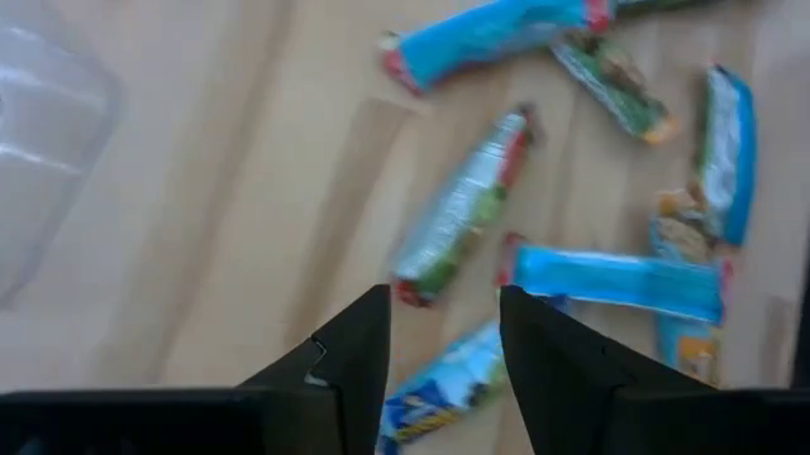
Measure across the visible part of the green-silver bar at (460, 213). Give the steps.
Actual size ≈ 12.5 cm
Edge pixels: (399, 297), (532, 116)
Size in pixels = √((532 − 399)² + (297 − 116)²) = 225 px
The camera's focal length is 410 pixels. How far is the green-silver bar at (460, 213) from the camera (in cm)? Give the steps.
Distance from the camera = focal length × actual size ÷ size in pixels = 410 × 12.5 ÷ 225 = 22.8 cm
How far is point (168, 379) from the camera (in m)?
0.212
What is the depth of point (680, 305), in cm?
21.6
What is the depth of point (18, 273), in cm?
20.7
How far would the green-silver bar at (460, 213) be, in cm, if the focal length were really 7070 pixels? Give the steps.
Distance from the camera = focal length × actual size ÷ size in pixels = 7070 × 12.5 ÷ 225 = 392.8 cm
